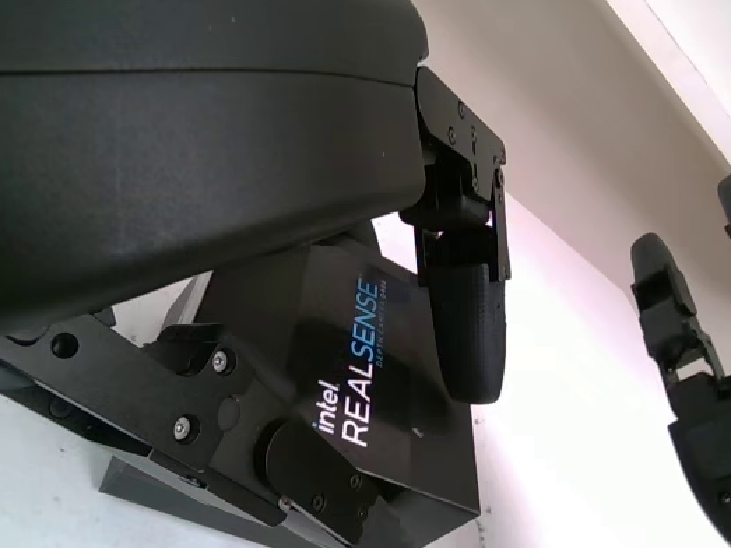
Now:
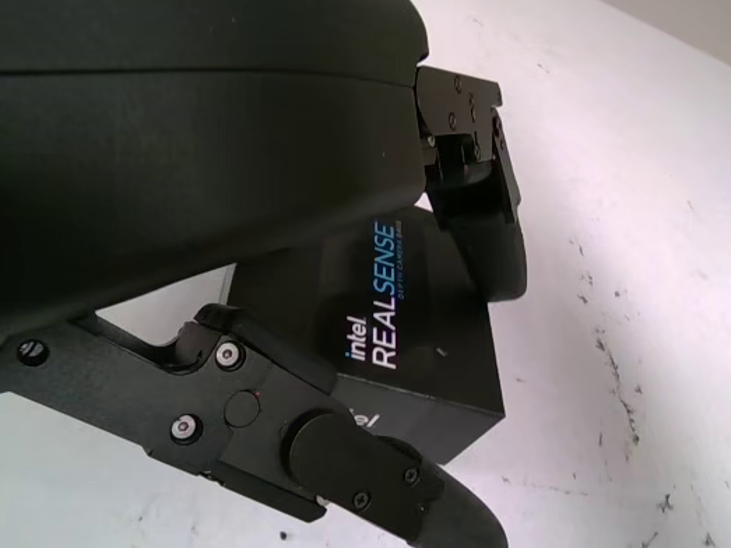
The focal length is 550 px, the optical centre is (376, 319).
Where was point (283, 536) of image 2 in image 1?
out of view
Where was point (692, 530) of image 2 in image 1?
out of view
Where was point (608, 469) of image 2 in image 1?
out of view
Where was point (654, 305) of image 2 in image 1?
[502, 436]
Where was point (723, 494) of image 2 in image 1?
out of view
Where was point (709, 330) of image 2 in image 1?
[541, 463]
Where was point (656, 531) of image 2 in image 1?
out of view
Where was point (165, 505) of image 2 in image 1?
out of view
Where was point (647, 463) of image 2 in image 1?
out of view
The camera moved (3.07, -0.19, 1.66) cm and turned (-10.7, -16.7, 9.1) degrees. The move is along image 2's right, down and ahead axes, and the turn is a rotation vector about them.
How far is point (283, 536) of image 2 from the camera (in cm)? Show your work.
In image 1: out of view, so can't triangulate
Depth by eye ≈ 17.0 cm
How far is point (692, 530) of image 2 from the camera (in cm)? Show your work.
In image 1: out of view, so can't triangulate
Depth by eye ≈ 23.3 cm
